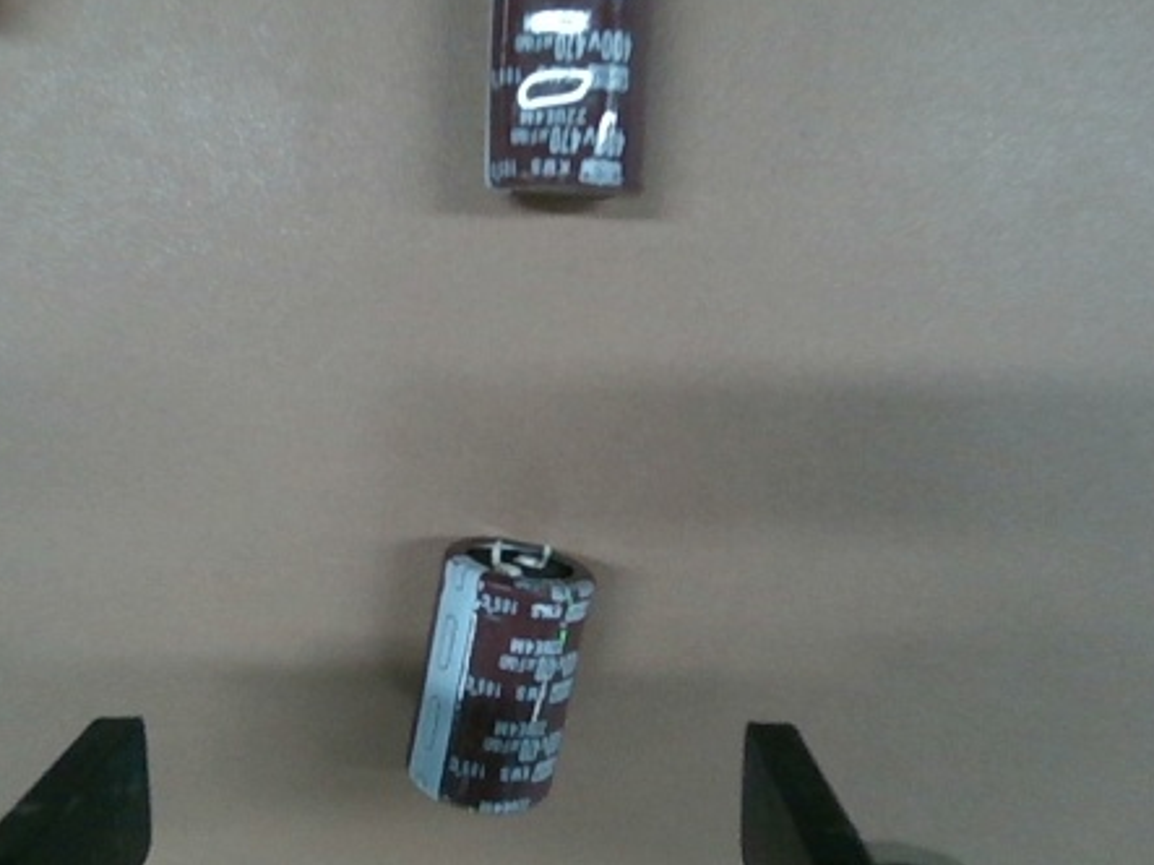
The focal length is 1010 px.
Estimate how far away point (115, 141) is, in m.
0.20
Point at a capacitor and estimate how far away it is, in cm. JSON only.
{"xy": [514, 600], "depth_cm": 18.6}
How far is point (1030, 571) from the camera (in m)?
0.22
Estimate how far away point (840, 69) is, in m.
0.20
